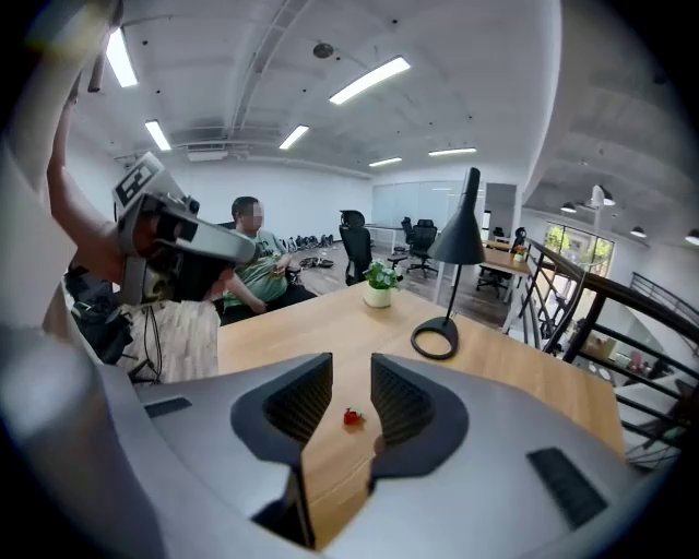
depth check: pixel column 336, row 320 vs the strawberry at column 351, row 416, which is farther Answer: pixel column 336, row 320
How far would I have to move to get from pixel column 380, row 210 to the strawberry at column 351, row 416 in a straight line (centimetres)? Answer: 644.1
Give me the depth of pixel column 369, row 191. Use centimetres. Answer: 607.9
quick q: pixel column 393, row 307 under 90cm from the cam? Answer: Yes.
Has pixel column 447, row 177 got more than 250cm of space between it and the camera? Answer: Yes.
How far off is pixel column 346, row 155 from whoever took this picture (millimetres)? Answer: 5050
